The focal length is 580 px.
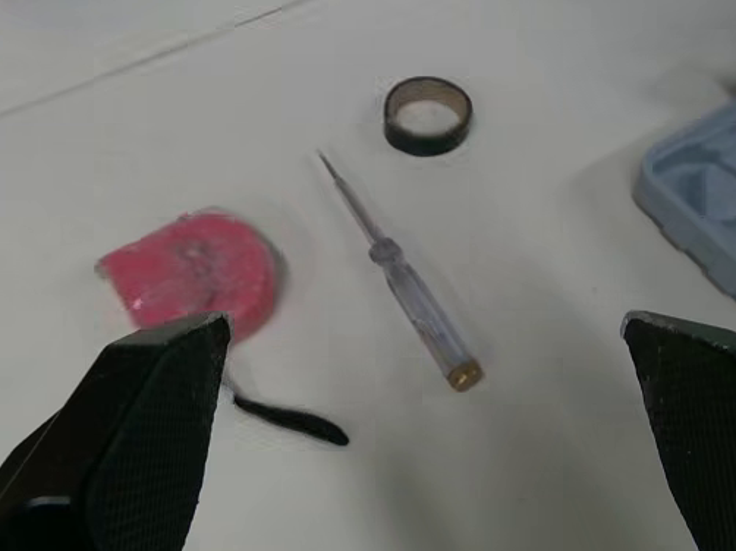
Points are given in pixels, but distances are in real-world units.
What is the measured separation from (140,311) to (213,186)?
0.248ft

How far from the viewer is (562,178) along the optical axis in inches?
10.35

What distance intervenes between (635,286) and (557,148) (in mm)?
78

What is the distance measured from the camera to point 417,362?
22.1 cm

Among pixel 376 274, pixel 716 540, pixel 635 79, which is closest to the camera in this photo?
pixel 716 540

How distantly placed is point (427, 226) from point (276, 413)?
103mm

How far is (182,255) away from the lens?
0.756 ft

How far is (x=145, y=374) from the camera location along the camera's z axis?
0.069 meters

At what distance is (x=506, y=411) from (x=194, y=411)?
5.99 inches

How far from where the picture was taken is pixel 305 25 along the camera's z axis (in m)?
0.326

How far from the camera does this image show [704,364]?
78 mm

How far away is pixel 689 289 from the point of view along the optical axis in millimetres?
231

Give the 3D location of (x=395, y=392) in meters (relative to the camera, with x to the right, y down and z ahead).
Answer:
(0.010, 0.044, 0.216)

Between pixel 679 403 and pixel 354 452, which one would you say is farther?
pixel 354 452

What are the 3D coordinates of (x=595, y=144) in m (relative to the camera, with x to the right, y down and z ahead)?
(0.109, -0.062, 0.272)

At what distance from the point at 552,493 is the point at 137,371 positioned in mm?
167

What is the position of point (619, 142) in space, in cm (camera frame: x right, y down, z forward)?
(12.0, -6.3, 27.2)

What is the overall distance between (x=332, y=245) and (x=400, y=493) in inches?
4.18

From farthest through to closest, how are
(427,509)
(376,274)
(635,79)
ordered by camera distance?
(635,79) > (376,274) > (427,509)

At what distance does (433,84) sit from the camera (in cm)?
29.1

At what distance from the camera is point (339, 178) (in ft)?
0.876

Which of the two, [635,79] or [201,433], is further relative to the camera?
[635,79]
